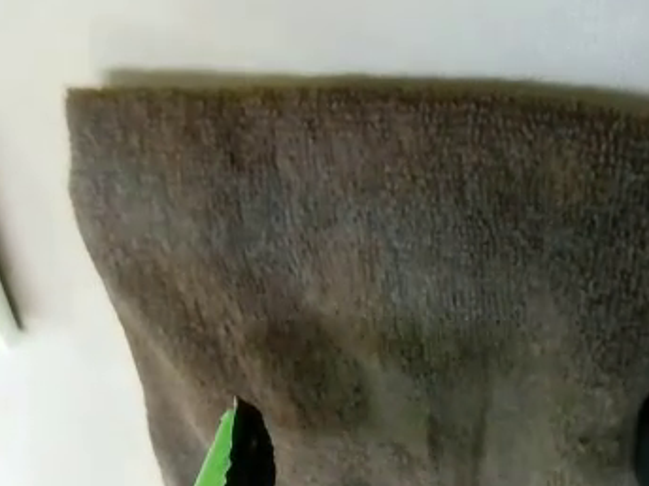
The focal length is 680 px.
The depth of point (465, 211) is 0.131 metres.
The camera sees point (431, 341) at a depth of 0.147 metres.
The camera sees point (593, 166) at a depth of 0.116 metres.
